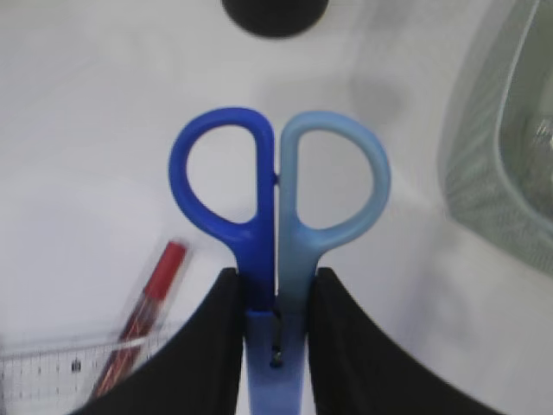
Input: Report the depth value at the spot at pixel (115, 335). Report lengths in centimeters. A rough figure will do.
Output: 25
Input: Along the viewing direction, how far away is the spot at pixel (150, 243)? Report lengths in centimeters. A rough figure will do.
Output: 27
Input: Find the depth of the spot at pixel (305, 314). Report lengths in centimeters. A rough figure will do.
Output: 12
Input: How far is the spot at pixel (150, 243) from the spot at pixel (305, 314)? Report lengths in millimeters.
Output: 176
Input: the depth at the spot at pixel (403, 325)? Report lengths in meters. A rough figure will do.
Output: 0.26
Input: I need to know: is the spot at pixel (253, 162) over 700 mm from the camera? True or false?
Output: False.
